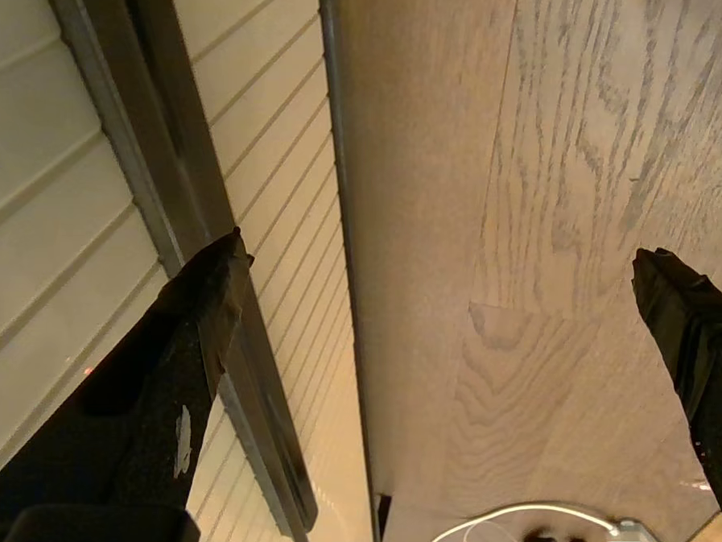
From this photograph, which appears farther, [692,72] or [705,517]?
[705,517]

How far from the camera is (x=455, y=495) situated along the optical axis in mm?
833

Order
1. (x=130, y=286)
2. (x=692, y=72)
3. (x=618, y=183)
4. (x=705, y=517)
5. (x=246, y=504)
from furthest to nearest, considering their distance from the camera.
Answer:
(x=705, y=517)
(x=618, y=183)
(x=692, y=72)
(x=246, y=504)
(x=130, y=286)

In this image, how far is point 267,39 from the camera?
0.20 metres

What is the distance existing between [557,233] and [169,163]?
1.209 feet

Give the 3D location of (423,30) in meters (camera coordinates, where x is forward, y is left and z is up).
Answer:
(0.353, -0.043, 0.162)

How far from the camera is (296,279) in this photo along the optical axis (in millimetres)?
279

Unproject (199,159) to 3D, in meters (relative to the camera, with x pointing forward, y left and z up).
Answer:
(0.149, 0.045, 0.031)

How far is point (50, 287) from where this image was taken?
0.13 metres

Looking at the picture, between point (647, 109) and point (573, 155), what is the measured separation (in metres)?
0.06

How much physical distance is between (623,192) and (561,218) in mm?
52

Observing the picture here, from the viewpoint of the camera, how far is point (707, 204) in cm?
38.0

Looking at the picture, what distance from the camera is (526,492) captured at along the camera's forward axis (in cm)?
76.4

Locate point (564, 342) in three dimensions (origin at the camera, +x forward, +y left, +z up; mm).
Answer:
(526, -210, -74)

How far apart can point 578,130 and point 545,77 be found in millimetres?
47

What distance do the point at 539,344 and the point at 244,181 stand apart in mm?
420

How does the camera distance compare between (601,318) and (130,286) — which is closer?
(130,286)

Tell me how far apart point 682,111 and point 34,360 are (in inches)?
15.19

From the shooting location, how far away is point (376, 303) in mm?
561

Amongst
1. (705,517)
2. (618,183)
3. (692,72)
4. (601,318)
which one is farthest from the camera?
(705,517)

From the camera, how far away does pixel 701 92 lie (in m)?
0.33

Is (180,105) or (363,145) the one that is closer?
(180,105)

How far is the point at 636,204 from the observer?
1.303ft
